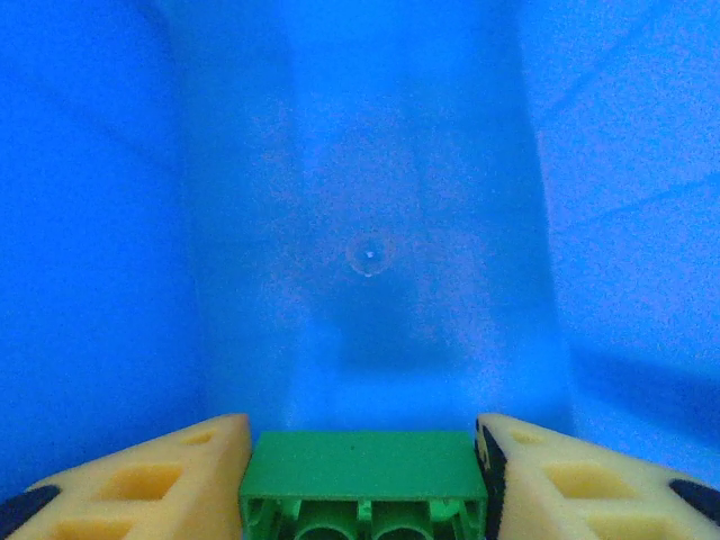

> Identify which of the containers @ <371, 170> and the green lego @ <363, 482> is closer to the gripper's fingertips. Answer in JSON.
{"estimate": "green lego"}
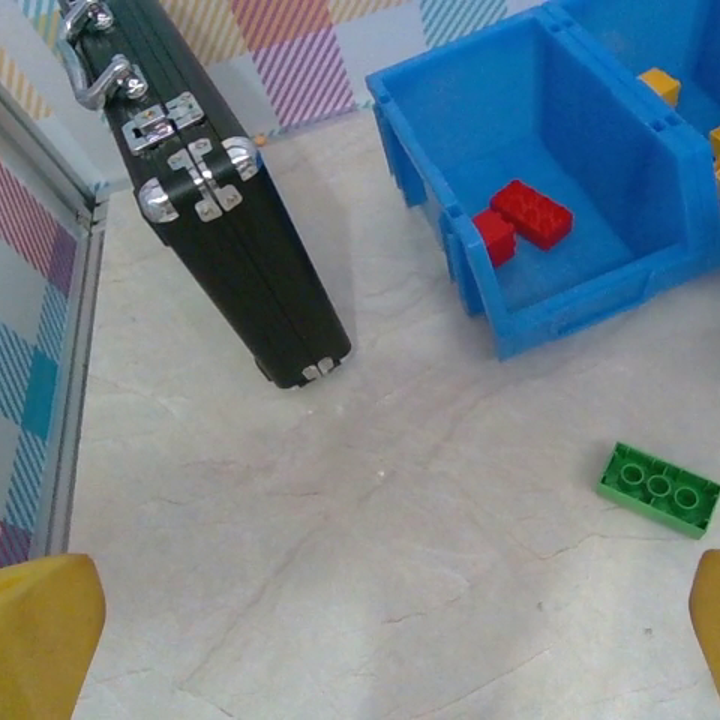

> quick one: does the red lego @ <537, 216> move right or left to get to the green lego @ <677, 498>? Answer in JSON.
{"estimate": "right"}
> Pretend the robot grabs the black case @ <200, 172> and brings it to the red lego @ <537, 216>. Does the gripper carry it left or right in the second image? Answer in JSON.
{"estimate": "right"}
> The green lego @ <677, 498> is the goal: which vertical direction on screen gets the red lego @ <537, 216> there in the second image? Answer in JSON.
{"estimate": "down"}
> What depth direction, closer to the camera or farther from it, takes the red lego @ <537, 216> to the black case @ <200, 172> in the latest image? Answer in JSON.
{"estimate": "closer"}
